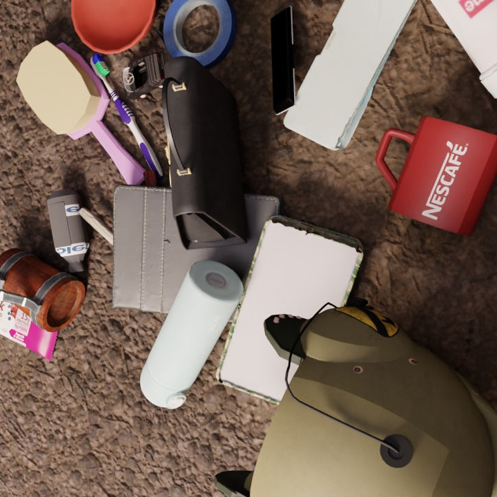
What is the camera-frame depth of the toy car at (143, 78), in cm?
77.2
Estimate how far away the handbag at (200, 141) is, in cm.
65.4
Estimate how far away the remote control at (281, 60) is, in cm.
69.9
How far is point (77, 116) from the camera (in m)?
0.80
